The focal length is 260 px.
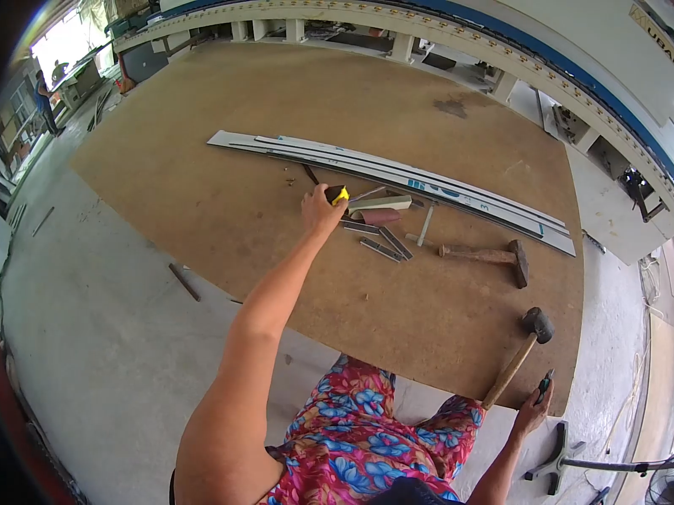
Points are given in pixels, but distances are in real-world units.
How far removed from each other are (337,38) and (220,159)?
997mm

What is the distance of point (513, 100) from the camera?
86.4 centimetres

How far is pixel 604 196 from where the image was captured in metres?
0.822

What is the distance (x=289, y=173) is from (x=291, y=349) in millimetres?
673

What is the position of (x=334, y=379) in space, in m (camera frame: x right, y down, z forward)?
(-0.010, 0.254, 0.478)

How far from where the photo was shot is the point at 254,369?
26.6 cm

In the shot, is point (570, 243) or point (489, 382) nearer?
point (489, 382)

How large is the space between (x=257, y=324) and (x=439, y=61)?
1361 millimetres

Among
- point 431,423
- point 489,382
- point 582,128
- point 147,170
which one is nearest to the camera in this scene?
point 489,382

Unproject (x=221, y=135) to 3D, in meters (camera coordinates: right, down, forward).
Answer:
(-0.354, -0.345, 0.669)

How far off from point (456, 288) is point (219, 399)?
0.499 m

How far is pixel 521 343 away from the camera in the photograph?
46.0cm

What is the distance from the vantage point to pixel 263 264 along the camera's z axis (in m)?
0.548

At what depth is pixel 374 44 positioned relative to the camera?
0.996m

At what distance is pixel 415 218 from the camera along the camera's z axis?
0.582 m

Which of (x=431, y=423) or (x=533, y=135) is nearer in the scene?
(x=431, y=423)

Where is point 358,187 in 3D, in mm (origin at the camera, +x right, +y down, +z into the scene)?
(49, -154, 604)

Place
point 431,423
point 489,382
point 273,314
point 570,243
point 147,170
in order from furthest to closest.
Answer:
point 147,170 → point 570,243 → point 431,423 → point 489,382 → point 273,314

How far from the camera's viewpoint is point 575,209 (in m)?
0.615

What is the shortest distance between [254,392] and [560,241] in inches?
32.18

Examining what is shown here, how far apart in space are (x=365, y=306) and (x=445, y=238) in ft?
0.824

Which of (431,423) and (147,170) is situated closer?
(431,423)

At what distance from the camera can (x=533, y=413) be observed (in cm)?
34.5
